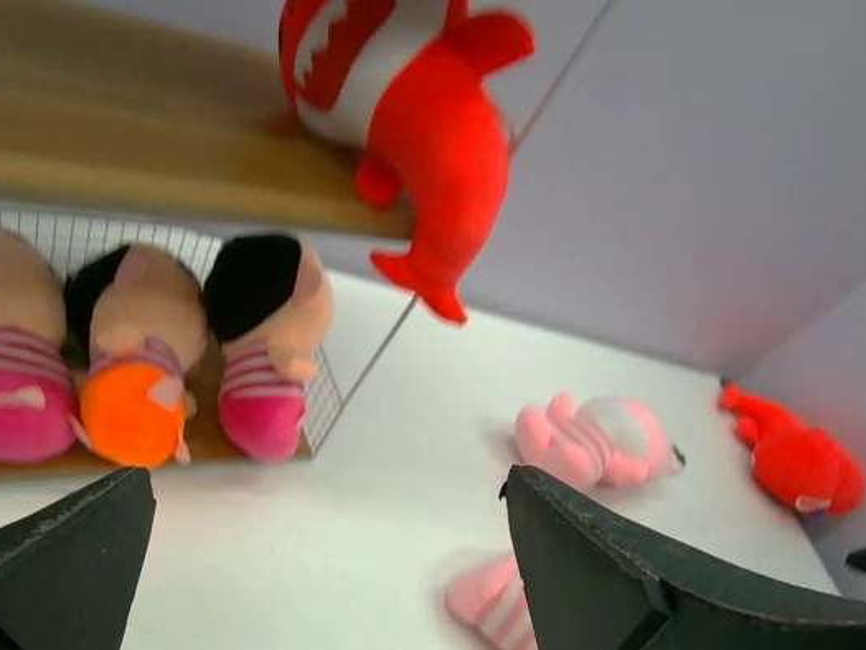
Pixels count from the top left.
Input: Left or right: which way does the shark @ x=408, y=116 travel to reach the dolls @ x=136, y=372 in this shot?
Output: left
Input: Looking at the picture, is the shark @ x=408, y=116 down or up from the dolls @ x=136, y=372? Just say which.
Output: up
